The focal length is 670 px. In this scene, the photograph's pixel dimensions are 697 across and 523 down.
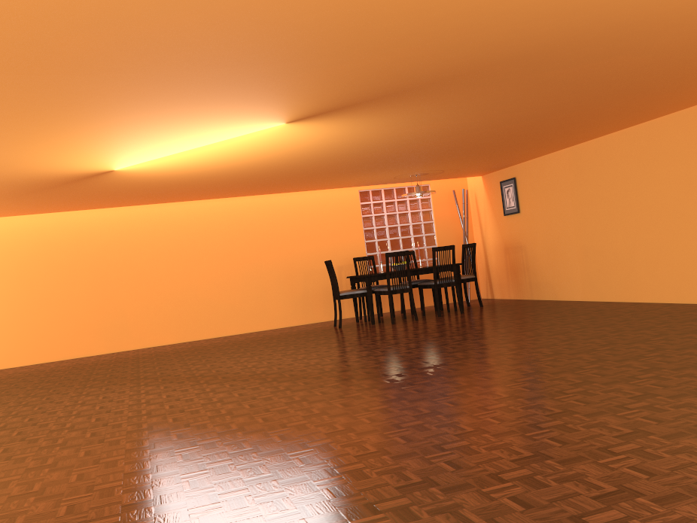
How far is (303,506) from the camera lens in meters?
2.06

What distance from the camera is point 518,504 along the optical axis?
73.7 inches

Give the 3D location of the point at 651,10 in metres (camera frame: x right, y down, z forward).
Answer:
(1.39, -1.15, 3.07)

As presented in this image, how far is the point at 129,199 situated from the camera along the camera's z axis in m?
7.22

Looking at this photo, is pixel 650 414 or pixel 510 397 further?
pixel 510 397

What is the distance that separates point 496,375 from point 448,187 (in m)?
6.06

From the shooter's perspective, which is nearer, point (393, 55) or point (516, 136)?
point (393, 55)

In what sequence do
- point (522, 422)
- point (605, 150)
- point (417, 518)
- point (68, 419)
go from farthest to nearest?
point (605, 150) → point (68, 419) → point (522, 422) → point (417, 518)

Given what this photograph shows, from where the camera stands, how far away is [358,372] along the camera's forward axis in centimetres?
447

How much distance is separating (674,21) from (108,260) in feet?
22.1

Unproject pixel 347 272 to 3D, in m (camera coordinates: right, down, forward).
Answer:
(-0.02, 0.14, 9.06)

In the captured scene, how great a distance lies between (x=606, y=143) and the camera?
22.4 feet

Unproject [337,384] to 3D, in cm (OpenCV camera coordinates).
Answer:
(-7, 76, 409)

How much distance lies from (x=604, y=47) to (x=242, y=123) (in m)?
2.19

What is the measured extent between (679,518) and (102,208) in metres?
7.63

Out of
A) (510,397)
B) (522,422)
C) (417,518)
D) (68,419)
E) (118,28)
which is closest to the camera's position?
(417,518)

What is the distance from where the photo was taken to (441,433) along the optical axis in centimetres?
270

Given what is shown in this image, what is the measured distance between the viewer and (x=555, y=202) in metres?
7.73

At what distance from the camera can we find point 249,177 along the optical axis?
6.75 meters

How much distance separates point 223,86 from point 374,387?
1858mm

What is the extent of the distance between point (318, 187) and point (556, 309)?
3.21 metres

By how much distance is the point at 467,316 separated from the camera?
7313 millimetres

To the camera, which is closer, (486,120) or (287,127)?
(287,127)
